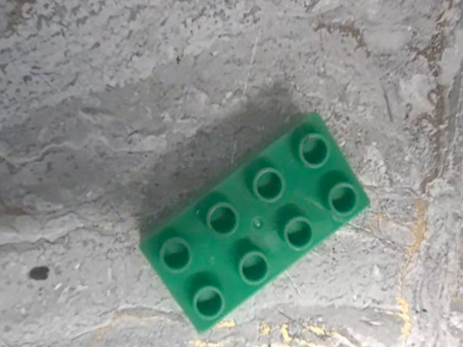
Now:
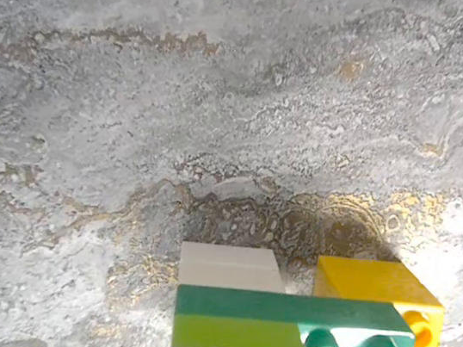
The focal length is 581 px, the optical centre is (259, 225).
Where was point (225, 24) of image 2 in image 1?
out of view
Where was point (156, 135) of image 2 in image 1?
out of view
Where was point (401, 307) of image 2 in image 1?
out of view
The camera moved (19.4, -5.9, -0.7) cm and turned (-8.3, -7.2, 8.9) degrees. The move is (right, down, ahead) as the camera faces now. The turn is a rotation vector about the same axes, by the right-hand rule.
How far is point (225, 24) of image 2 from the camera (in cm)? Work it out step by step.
Match in image 1: out of view, so can't triangulate
Depth: about 18.3 cm
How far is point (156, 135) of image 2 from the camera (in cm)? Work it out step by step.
Match in image 1: out of view, so can't triangulate
Depth: about 19.0 cm
